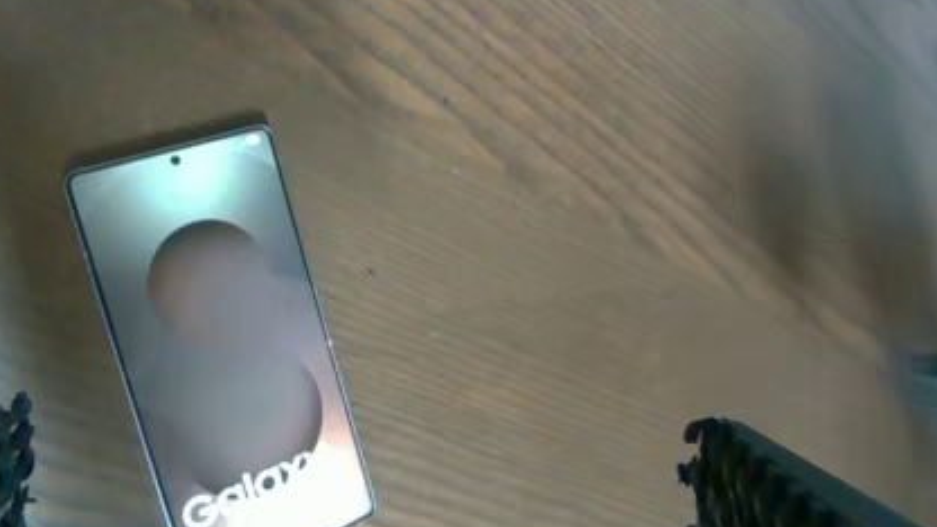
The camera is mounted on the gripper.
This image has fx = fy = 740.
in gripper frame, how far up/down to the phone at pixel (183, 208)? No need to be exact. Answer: It's 2 inches down in the gripper's frame.
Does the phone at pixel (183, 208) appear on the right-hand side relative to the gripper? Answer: no
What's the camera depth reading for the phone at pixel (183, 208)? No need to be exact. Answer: I'd estimate 10 inches.
